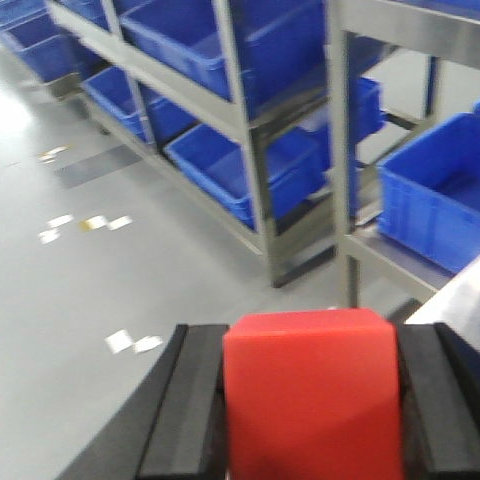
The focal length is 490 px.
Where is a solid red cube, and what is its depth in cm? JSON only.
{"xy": [312, 375], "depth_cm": 9.6}
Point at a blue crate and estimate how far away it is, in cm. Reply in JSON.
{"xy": [456, 185], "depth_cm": 115.0}
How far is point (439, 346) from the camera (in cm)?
10.1
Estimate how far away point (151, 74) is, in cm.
141.5
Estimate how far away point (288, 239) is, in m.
1.423
